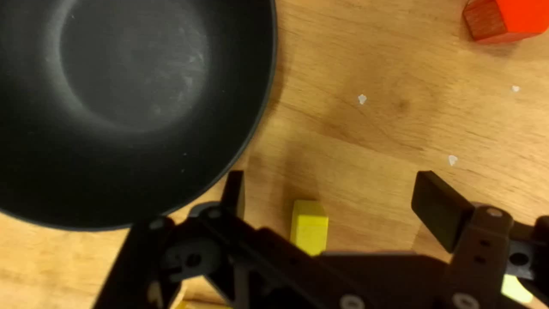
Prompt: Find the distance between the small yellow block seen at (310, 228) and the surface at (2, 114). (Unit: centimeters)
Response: They're about 17.7 cm apart.

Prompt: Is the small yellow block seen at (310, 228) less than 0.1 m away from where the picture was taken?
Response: Nope

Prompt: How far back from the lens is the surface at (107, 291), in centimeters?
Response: 7.8 cm, roughly.

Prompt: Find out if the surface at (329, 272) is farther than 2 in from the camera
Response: Yep

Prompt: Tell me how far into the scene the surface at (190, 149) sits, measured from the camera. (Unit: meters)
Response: Approximately 0.183 m.

